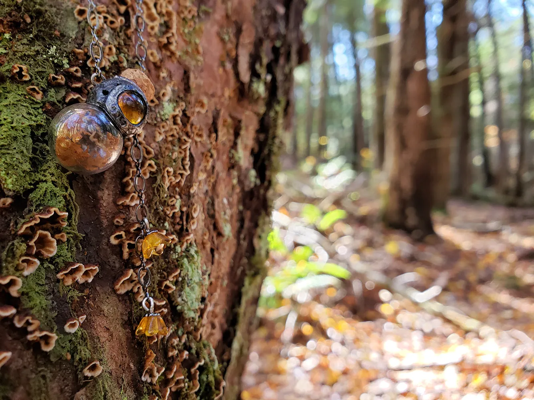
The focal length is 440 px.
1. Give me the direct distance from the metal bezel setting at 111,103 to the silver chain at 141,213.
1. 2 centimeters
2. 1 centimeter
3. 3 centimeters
3
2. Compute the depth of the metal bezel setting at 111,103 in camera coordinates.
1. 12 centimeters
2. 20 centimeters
1
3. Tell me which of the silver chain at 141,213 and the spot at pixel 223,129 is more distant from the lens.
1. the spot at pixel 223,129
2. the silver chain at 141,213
1
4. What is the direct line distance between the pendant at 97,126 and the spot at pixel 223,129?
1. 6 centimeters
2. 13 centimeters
1
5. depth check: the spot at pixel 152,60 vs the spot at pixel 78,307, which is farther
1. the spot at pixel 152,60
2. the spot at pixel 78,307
1
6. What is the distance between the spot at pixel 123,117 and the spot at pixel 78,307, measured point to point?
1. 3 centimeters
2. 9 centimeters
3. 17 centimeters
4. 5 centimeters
4
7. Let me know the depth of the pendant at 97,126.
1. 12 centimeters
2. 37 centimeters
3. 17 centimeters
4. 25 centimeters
1
